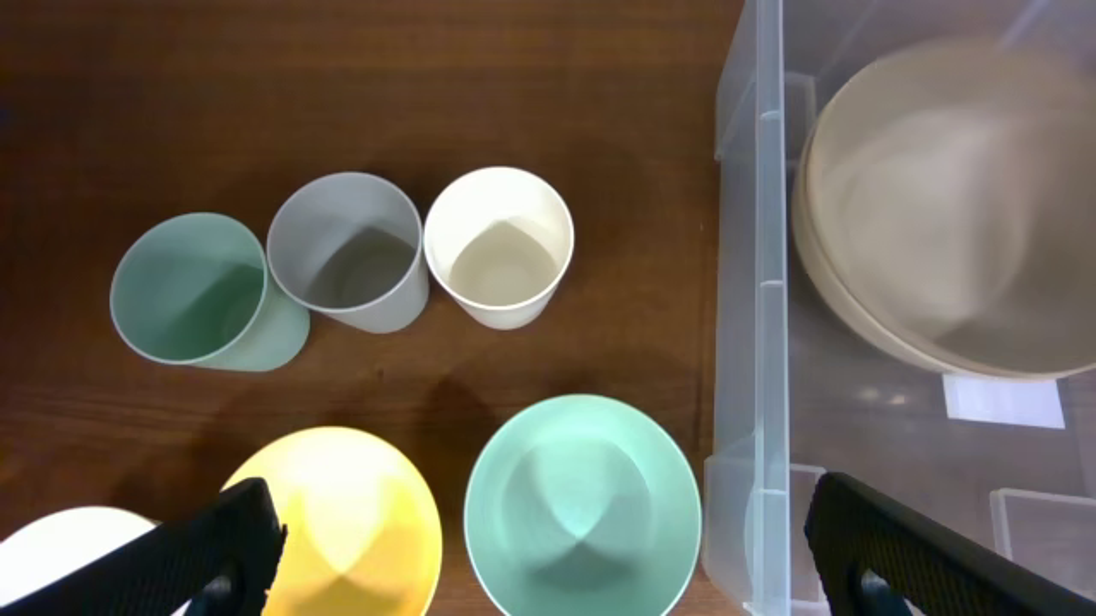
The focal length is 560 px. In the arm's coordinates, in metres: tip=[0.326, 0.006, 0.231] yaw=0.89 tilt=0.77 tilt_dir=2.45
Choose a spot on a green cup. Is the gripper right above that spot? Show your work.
Green cup: pixel (584, 495)
Going straight down, the gripper lands at: (542, 496)
Offset right in the image ≈ 0.025 m
Offset up in the image ≈ 0.001 m
Image right, in the arm's axes = (cos(yaw), sin(yaw)) = (cos(0.89), sin(0.89)) = (0.629, 0.777)
Image up, in the arm's axes = (-sin(yaw), cos(yaw)) = (-0.777, 0.629)
Move = offset right * image right + offset up * image up = 0.025 * (0.629, 0.777) + 0.001 * (-0.777, 0.629) = (0.015, 0.020) m
Goal = tip + move = (0.326, 0.006) + (0.015, 0.020) = (0.341, 0.026) m
Distance to move = sqrt(0.015^2 + 0.020^2) = 0.025 m
Lined up (within 0.02 m)? 0.025 >= 0.02, so no
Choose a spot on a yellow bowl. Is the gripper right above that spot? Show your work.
Yellow bowl: pixel (360, 567)
Going straight down, the gripper lands at: (542, 496)
Offset right in the image ≈ -0.102 m
Offset up in the image ≈ -0.039 m
Image right, in the arm's axes = (cos(yaw), sin(yaw)) = (cos(0.89), sin(0.89)) = (0.629, 0.777)
Image up, in the arm's axes = (-sin(yaw), cos(yaw)) = (-0.777, 0.629)
Move = offset right * image right + offset up * image up = -0.102 * (0.629, 0.777) + (-0.039) * (-0.777, 0.629) = (-0.034, -0.104) m
Goal = tip + move = (0.326, 0.006) + (-0.034, -0.104) = (0.292, -0.098) m
Distance to move = sqrt((-0.034)^2 + (-0.104)^2) = 0.109 m
Lined up (within 0.02 m)? 0.109 >= 0.02, so no
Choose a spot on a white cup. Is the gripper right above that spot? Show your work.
White cup: pixel (500, 228)
Going straight down, the gripper lands at: (542, 496)
Offset right in the image ≈ -0.028 m
Offset up in the image ≈ 0.159 m
Image right, in the arm's axes = (cos(yaw), sin(yaw)) = (cos(0.89), sin(0.89)) = (0.629, 0.777)
Image up, in the arm's axes = (-sin(yaw), cos(yaw)) = (-0.777, 0.629)
Move = offset right * image right + offset up * image up = -0.028 * (0.629, 0.777) + 0.159 * (-0.777, 0.629) = (-0.141, 0.078) m
Goal = tip + move = (0.326, 0.006) + (-0.141, 0.078) = (0.185, 0.084) m
Distance to move = sqrt((-0.141)^2 + 0.078^2) = 0.161 m
Lined up (within 0.02 m)? 0.161 >= 0.02, so no
